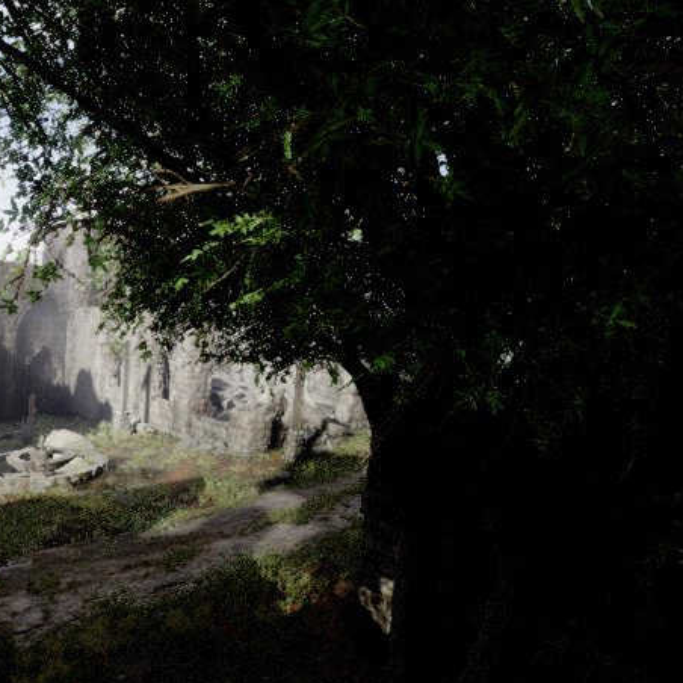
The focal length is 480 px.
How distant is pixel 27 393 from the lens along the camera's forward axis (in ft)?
102

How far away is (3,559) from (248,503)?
20.4ft

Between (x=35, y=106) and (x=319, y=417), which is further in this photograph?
(x=319, y=417)

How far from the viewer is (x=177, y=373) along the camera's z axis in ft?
77.3

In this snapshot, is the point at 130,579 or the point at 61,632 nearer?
the point at 61,632

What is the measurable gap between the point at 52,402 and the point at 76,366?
3058mm

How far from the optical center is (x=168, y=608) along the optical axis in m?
9.23

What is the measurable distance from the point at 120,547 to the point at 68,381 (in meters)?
25.6

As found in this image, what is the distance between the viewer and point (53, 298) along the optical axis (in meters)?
31.8

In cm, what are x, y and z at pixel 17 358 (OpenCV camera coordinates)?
(-2105, 115, 3017)

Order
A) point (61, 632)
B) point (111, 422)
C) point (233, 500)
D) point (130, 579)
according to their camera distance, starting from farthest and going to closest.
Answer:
point (111, 422)
point (233, 500)
point (130, 579)
point (61, 632)

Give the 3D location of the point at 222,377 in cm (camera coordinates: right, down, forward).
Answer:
(-912, 272, 3599)

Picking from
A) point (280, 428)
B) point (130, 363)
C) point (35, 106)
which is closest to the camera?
point (35, 106)

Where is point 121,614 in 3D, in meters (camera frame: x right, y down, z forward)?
(-4.20, 5.17, 8.86)

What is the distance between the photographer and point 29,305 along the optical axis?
3054 cm

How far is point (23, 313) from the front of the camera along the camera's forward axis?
3027cm

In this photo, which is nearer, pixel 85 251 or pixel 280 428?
pixel 280 428

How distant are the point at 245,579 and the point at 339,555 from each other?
2474 mm

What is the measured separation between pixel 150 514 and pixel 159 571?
11.0ft

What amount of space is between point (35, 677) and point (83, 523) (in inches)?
236

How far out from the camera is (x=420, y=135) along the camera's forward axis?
1166mm

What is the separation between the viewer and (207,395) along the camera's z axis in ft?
78.0

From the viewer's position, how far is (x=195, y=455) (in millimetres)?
19340
